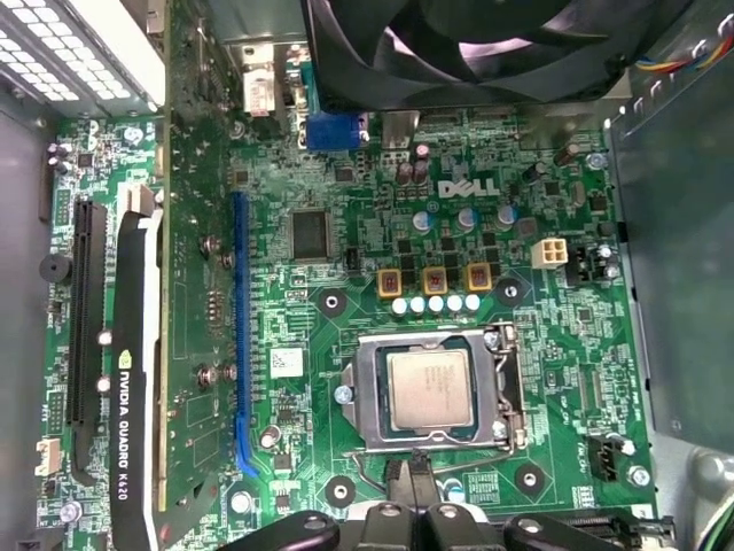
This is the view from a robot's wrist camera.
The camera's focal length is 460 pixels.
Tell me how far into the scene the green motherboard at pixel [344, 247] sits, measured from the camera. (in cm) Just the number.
19.2
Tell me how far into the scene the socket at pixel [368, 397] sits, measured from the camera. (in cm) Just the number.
18.1
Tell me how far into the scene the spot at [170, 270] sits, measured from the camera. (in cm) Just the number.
11.9
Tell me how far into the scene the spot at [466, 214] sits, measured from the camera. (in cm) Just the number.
18.7
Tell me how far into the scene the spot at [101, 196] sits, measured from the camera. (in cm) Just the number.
19.4
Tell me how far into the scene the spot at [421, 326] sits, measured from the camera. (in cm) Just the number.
18.7
